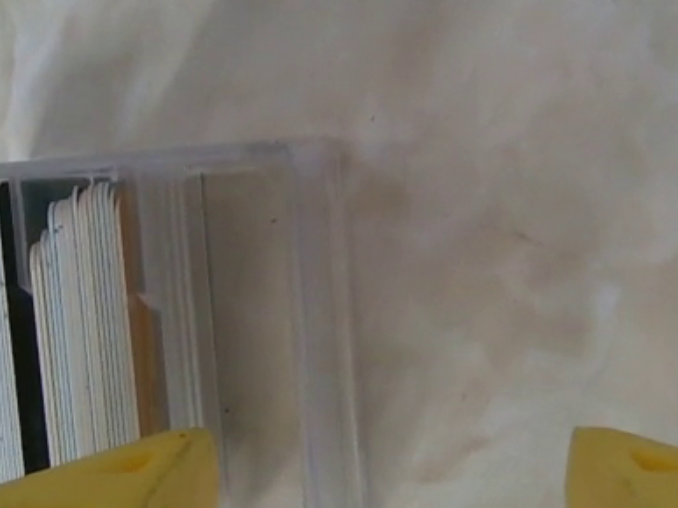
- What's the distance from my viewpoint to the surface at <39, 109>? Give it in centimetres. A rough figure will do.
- about 20 centimetres
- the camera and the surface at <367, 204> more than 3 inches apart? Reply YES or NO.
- YES
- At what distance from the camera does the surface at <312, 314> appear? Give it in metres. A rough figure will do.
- about 0.17 metres
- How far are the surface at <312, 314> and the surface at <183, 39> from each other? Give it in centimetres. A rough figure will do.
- about 8 centimetres
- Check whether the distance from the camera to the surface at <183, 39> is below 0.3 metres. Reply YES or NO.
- YES
